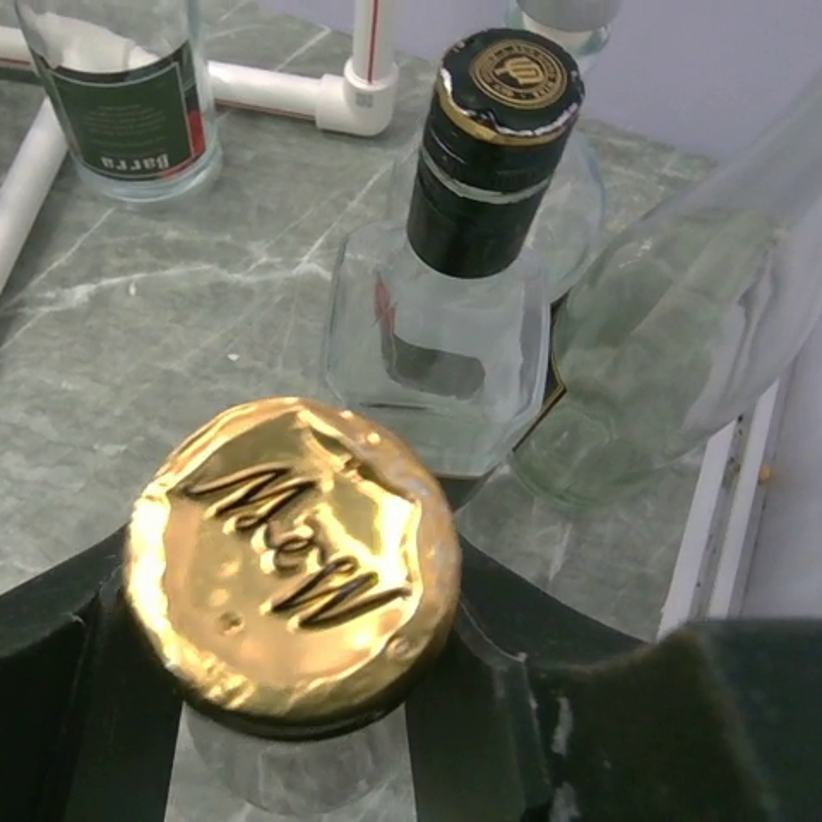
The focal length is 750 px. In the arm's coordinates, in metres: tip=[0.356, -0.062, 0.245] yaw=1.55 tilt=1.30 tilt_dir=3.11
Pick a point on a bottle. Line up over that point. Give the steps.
Bottle: at (120, 64)
Going straight down, the gripper lands at: (301, 649)
Error right in the image ≈ -0.094 m
Error up in the image ≈ 0.265 m
Image right, in the arm's axes = (cos(yaw), sin(yaw)) = (cos(1.55), sin(1.55)) = (0.021, 1.000)
Image up, in the arm's axes = (-sin(yaw), cos(yaw)) = (-1.000, 0.021)
Move = error right × image right + error up × image up = -0.094 × (0.021, 1.000) + 0.265 × (-1.000, 0.021) = (-0.267, -0.088) m
Goal = tip + move = (0.356, -0.062) + (-0.267, -0.088) = (0.089, -0.150) m
Length of the move = √((-0.267)² + (-0.088)²) = 0.281 m
Already lined up (within 0.02 m)? 0.281 ≥ 0.02, so no
